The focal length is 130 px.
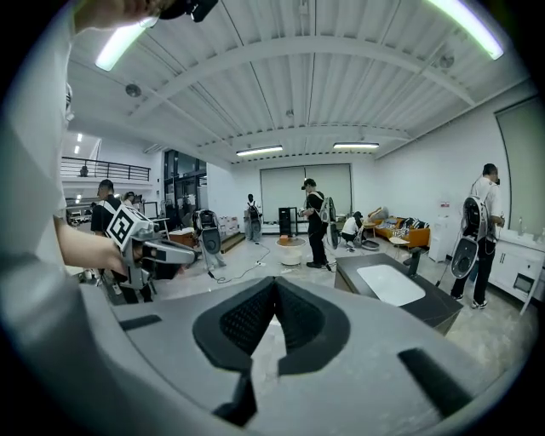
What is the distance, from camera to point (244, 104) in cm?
177.4

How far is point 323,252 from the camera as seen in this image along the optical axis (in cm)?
225.8

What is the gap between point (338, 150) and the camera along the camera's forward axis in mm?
4001

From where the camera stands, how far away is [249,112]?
6.651 feet

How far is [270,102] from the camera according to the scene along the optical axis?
178.8 centimetres

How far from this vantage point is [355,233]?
3.005m

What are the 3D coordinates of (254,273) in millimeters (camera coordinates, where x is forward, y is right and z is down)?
(2245, -362, 1105)

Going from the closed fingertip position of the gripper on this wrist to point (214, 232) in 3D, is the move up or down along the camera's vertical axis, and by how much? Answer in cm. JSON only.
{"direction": "down", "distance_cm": 27.7}

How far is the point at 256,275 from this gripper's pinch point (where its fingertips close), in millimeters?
2338

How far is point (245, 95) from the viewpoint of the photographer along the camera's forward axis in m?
1.570

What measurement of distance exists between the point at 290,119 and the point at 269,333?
345.9 cm

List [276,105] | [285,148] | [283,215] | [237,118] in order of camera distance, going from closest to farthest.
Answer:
[276,105] → [237,118] → [285,148] → [283,215]

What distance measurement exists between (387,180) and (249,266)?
196.70 inches

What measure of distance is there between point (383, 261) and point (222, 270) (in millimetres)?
2578

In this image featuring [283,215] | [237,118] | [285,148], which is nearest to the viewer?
[237,118]

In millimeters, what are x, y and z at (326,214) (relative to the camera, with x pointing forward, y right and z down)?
(1996, 855, -1)

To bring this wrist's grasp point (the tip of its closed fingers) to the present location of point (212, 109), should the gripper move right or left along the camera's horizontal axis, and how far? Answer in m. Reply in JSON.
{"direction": "left", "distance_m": 1.055}

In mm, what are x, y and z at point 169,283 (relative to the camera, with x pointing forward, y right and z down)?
(1756, -1847, 1243)

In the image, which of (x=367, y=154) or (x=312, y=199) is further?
(x=367, y=154)

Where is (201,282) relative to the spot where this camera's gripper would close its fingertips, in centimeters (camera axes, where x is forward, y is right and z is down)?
(182.1, -125.8, 113.9)

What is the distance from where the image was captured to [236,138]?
2.898 m

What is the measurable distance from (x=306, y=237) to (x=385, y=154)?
403.2 centimetres

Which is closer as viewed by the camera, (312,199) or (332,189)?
(312,199)

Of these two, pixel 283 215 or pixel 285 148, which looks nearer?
pixel 285 148

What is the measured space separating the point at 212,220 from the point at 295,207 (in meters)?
3.079

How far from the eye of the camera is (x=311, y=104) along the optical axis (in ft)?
5.926

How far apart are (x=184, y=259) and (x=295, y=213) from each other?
15.316 ft
